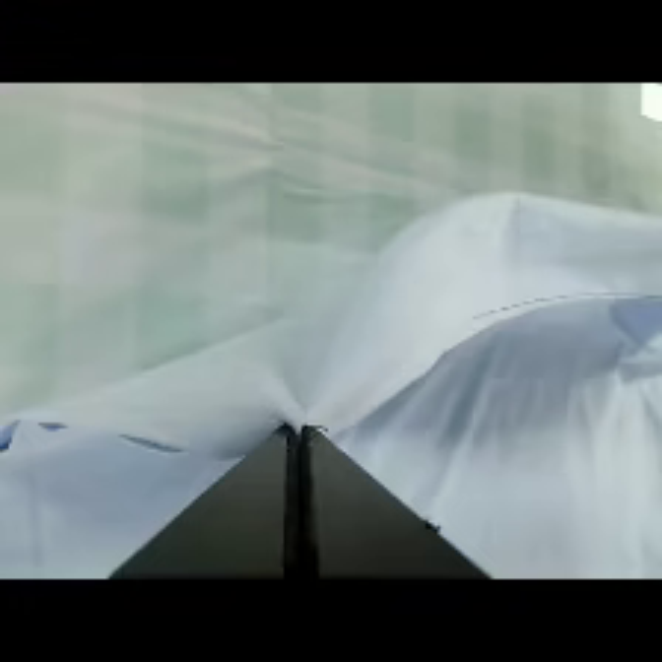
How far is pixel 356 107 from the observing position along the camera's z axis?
44.5cm

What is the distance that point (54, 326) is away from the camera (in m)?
0.333

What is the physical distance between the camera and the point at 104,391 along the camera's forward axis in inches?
13.65

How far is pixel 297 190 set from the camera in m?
0.419

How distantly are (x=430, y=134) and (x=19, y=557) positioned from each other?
0.358 m

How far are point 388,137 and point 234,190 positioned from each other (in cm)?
12.4

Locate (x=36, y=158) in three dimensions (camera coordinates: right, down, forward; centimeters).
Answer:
(-12.8, -8.7, 33.4)

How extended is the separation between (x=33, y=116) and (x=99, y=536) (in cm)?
20.0

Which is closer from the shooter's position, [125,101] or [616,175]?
[125,101]

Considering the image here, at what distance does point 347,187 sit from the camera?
44.1 cm

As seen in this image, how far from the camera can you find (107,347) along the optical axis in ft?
1.141

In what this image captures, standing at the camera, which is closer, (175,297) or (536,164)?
(175,297)

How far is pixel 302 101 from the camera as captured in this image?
0.422m

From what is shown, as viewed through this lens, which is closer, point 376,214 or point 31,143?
point 31,143

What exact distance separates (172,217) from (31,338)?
0.097 meters

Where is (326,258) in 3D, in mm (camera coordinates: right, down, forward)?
(11, -51, 430)

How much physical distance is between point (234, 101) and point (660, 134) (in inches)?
17.56

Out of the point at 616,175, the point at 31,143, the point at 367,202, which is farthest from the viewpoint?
the point at 616,175

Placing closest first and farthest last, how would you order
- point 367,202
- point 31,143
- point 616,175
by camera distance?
point 31,143
point 367,202
point 616,175

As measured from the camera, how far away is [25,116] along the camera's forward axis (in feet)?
1.083

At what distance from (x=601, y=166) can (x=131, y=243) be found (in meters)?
0.422

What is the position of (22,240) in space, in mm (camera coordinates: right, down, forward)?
(-132, -47, 328)

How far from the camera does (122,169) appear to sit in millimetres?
358
